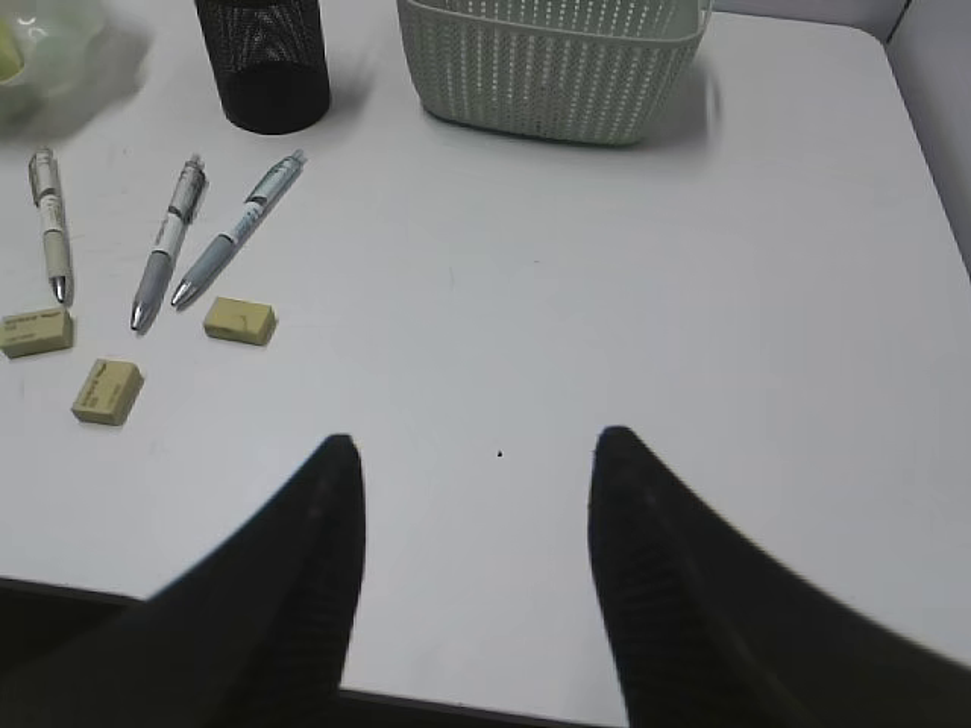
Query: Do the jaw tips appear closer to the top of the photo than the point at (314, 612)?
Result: yes
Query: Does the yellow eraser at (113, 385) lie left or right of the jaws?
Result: left
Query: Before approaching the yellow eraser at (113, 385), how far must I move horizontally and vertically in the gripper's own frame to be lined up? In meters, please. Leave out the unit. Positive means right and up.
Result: [-0.18, -0.10]
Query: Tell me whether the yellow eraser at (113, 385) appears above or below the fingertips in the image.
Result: above
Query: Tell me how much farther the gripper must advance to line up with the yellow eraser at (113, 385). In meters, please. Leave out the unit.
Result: 0.23
